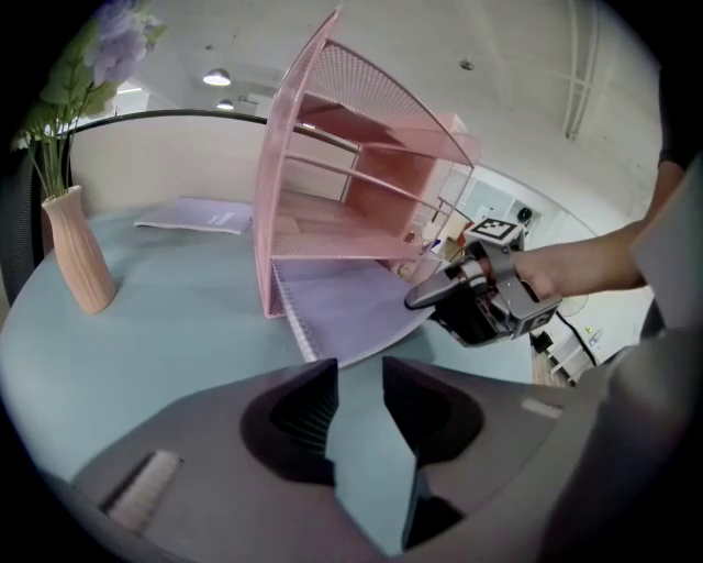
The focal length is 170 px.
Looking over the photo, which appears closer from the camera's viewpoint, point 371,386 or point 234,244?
point 371,386

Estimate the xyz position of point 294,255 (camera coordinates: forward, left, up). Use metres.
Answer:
(0.138, 0.051, 0.020)

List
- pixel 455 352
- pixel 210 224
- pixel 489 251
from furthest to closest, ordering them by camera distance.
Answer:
pixel 210 224
pixel 455 352
pixel 489 251

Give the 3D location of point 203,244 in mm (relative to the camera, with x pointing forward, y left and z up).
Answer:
(216, 250, 56)

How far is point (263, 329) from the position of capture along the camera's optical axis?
155 mm

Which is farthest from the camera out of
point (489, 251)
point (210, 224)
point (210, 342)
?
point (210, 224)

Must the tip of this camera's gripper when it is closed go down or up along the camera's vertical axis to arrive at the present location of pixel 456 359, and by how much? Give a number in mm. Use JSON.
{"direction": "down", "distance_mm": 72}

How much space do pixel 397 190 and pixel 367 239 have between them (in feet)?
0.352

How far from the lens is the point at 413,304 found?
215mm

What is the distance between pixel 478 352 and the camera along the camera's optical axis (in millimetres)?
239

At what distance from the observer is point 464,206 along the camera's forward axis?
164.02 inches

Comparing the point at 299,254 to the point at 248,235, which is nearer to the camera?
the point at 299,254

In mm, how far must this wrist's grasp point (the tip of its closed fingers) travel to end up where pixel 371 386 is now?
67

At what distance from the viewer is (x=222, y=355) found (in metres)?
0.117

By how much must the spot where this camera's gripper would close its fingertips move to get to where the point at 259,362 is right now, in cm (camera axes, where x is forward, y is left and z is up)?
(1.8, 9.3, -2.3)

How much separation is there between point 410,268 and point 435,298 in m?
0.089

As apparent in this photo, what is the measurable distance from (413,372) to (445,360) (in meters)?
0.185

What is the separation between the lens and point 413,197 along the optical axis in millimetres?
157

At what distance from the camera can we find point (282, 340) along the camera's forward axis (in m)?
0.154

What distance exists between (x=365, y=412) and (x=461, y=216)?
1996 millimetres

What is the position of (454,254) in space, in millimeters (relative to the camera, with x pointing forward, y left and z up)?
(1655, -1119, 261)

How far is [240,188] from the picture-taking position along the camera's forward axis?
400 millimetres

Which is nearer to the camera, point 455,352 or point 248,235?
point 455,352

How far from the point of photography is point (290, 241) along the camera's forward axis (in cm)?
15.9

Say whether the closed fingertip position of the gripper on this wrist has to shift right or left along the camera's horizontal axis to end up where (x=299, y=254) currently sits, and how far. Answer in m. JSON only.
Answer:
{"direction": "left", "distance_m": 0.056}

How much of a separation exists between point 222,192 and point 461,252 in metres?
1.974
